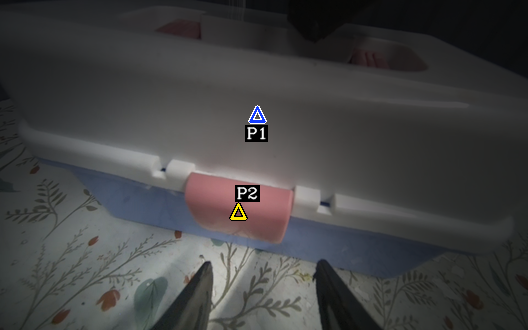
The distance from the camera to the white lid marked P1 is 6.8cm.
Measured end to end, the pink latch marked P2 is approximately 4.6cm.
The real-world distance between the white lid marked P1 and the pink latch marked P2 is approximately 3.8cm.
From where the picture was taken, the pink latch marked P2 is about 7.9cm away.
